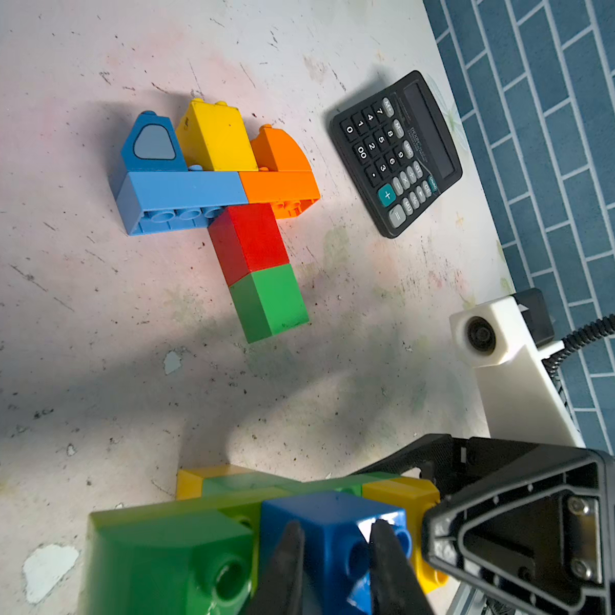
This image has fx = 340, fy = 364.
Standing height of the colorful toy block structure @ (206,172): 0.033 meters.
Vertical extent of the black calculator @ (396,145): 0.038 meters.
